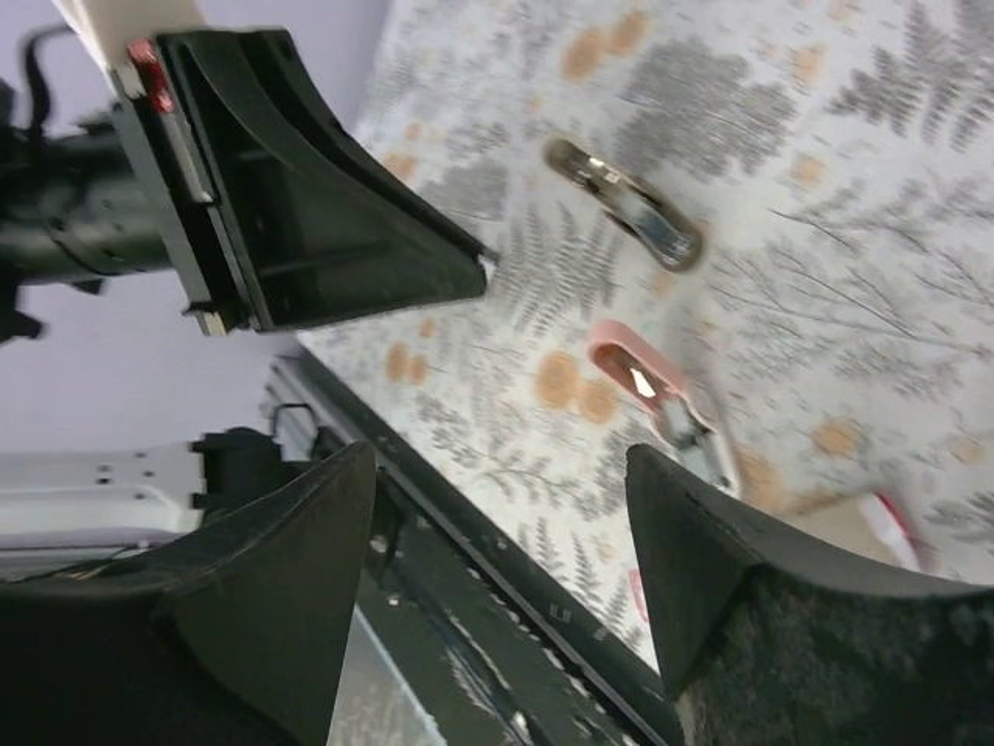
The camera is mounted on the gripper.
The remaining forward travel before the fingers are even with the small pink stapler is 10.9 centimetres.
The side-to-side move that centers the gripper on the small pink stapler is 9.0 centimetres right.
